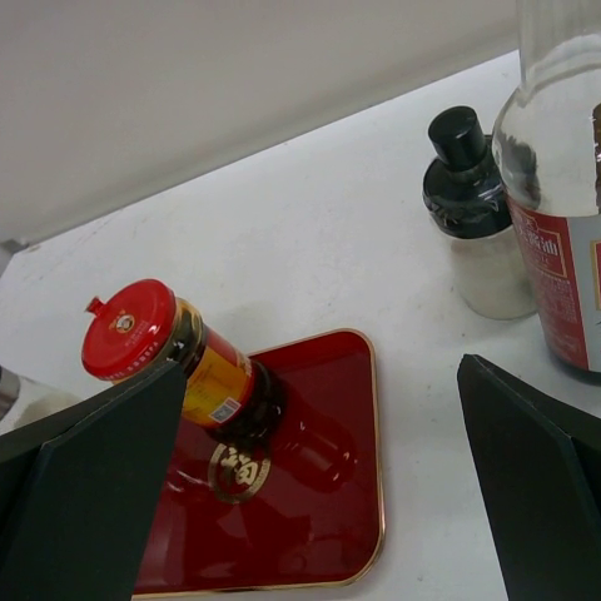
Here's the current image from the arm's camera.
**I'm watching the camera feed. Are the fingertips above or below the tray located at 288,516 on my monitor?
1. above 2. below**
1. above

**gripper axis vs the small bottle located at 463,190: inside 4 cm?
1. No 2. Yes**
1. No

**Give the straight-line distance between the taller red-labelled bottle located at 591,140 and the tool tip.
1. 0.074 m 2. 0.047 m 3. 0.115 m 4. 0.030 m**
3. 0.115 m

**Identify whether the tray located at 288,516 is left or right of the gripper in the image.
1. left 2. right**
1. left

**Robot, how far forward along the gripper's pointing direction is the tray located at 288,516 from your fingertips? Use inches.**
0.8 in

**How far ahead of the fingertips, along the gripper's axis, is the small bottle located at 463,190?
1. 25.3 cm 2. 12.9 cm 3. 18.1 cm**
2. 12.9 cm

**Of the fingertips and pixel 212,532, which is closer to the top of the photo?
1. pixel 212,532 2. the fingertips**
2. the fingertips

